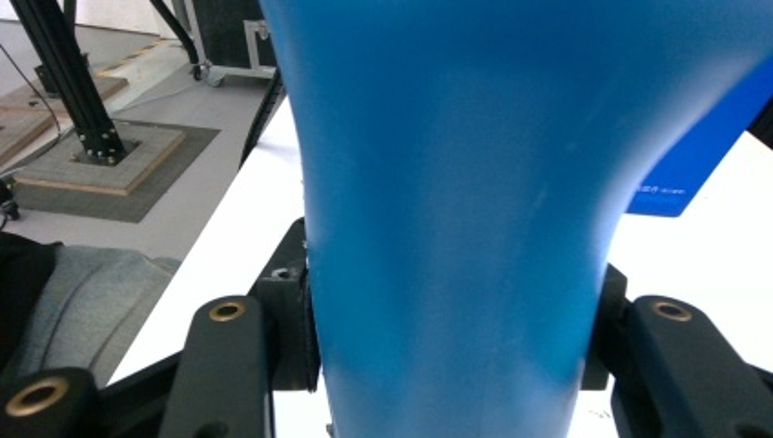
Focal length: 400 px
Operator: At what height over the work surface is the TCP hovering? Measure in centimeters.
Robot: Approx. 12.8 centimetres
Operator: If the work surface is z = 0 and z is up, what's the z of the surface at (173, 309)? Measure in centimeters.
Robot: Approx. 0.0 centimetres
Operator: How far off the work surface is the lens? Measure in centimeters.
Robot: Approx. 20.6 centimetres
